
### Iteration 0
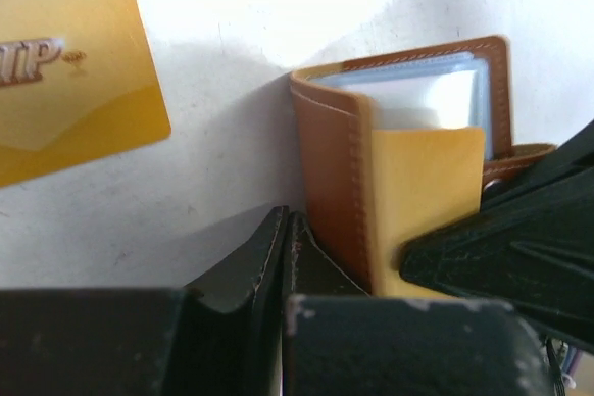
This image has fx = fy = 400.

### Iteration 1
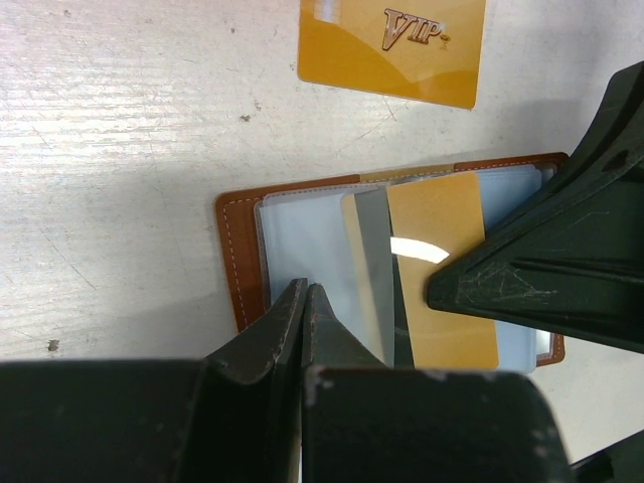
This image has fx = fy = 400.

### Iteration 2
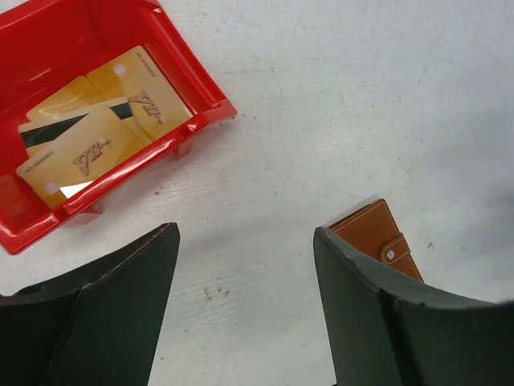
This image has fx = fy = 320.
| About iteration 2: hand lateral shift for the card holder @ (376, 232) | right: 12.2 centimetres |
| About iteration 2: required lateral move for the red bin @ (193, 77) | left |
